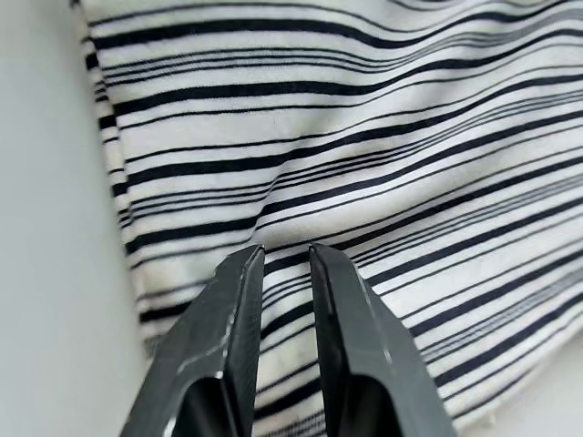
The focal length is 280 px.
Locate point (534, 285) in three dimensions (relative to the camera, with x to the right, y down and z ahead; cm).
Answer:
(11.8, 2.5, 13.4)

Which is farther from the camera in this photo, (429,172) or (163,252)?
(429,172)

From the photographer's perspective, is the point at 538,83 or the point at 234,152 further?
the point at 538,83

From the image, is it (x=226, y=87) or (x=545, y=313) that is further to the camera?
(x=545, y=313)

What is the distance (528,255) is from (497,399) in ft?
0.23

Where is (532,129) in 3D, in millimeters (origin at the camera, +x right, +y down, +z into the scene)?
(121, -53, 137)

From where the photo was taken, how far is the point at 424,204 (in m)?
0.13

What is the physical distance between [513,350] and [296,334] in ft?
0.33

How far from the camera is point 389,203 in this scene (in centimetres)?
12.1

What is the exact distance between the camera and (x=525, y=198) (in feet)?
0.45

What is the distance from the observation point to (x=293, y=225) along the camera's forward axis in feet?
0.36

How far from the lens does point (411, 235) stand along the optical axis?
0.410 feet

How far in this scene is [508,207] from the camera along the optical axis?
136mm

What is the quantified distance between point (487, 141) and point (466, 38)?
47 millimetres

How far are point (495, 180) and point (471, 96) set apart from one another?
42mm

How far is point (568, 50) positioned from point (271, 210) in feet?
0.57

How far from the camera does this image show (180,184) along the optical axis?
99 millimetres

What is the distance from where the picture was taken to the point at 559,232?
139 mm

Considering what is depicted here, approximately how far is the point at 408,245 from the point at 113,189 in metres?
0.12

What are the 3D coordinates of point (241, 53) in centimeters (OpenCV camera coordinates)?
(-1.7, -6.4, 9.7)

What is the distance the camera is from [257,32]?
0.10 m
